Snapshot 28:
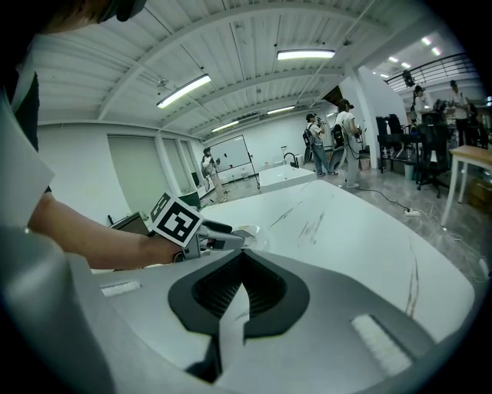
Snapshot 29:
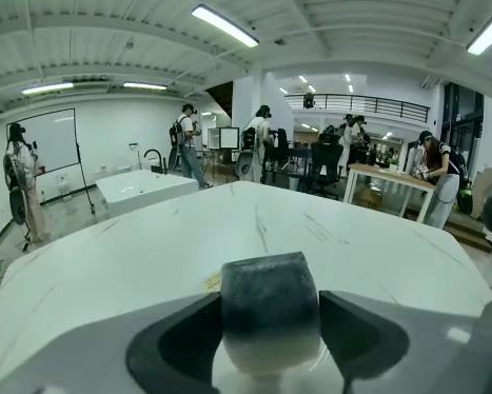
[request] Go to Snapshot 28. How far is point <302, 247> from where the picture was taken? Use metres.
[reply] It's about 0.23m away.
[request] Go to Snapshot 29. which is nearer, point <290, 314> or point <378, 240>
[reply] Point <290, 314> is the nearer one.
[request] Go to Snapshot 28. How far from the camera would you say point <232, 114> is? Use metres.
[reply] Point <232, 114> sits about 4.17m away.
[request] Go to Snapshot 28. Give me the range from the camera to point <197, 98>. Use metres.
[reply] Maybe 2.48m.
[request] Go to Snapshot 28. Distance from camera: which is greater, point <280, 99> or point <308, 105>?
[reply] That would be point <308, 105>.
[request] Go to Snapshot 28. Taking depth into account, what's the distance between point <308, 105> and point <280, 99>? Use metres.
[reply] Estimated: 1.80m.
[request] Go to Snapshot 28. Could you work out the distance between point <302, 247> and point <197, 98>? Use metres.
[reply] I'd say 3.76m.
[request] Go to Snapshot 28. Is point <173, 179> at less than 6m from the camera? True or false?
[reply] true
